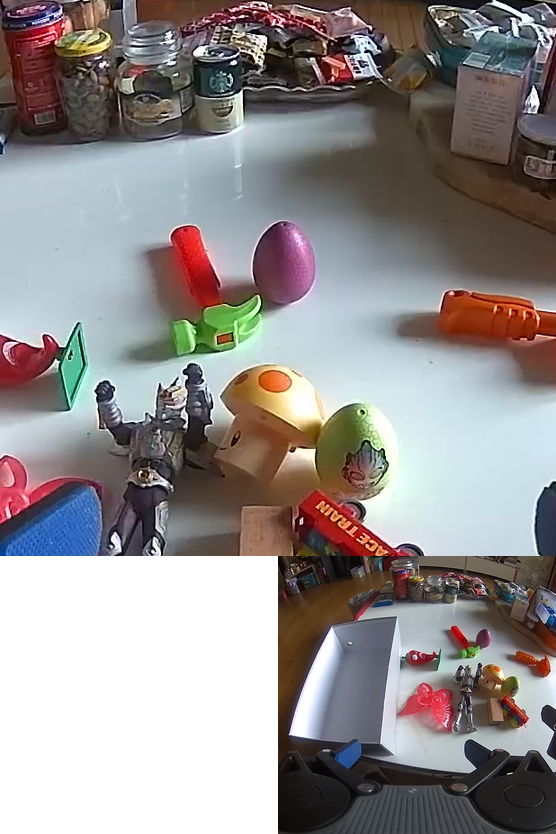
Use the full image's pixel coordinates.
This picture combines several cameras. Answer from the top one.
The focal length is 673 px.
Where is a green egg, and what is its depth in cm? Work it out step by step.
Pixel: (357, 452)
Edges: (315, 452), (398, 452)
Size in pixels = 398 - 315 = 83 px
Actual size ≈ 4.7 cm
Distance from the camera = focal length * actual size / size in pixels = 673 * 4.7 / 83 = 38.1 cm
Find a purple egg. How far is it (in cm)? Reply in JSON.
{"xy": [285, 264], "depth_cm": 49.6}
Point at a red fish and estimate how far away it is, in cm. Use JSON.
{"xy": [6, 360], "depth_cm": 43.4}
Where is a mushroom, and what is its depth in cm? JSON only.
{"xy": [271, 421], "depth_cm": 38.4}
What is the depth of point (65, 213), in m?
0.624
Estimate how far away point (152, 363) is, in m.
0.481
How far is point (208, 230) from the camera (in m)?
0.605
